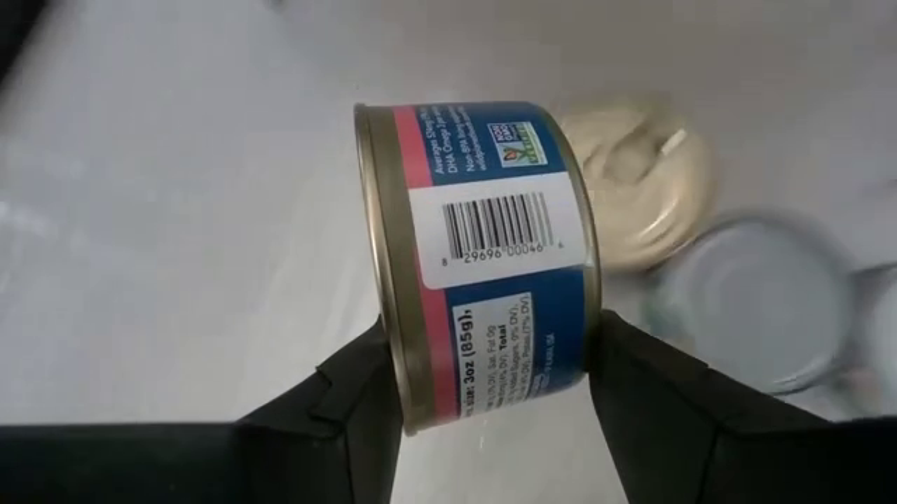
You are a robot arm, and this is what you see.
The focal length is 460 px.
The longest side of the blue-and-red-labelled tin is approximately 6 cm.
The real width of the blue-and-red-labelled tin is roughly 4 cm.
